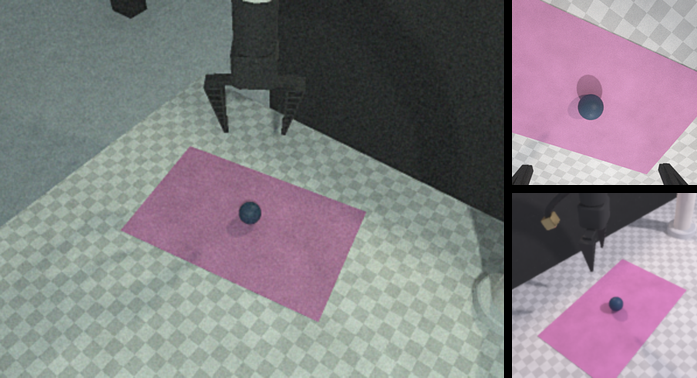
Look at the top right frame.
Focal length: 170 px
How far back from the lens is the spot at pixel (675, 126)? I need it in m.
0.289
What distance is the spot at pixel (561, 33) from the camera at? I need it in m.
0.211
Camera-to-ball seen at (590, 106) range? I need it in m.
0.224
